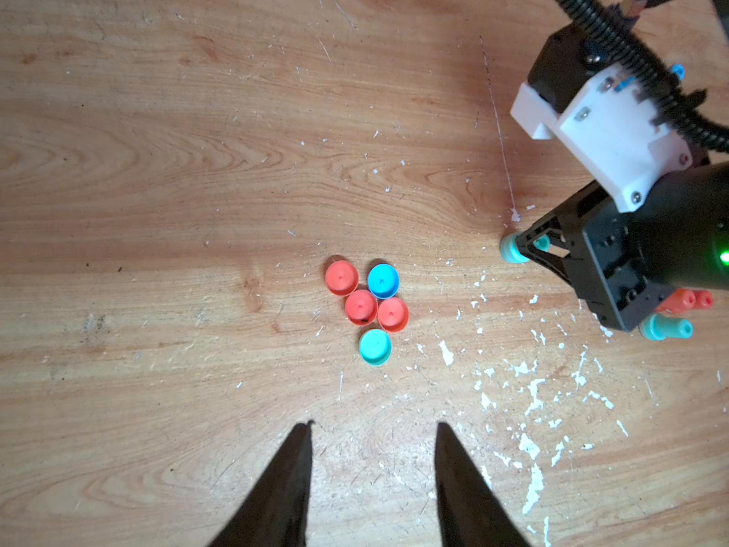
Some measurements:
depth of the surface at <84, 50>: 22.0 centimeters
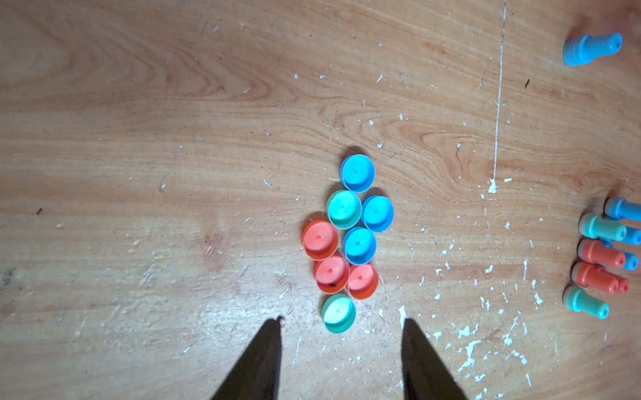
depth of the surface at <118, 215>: 16.9 centimeters
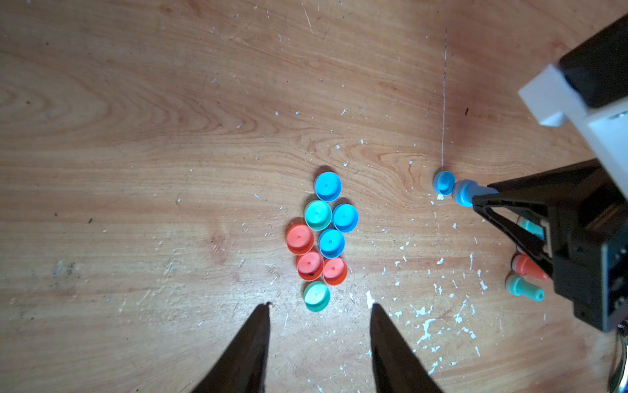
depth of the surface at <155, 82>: 16.4 centimeters
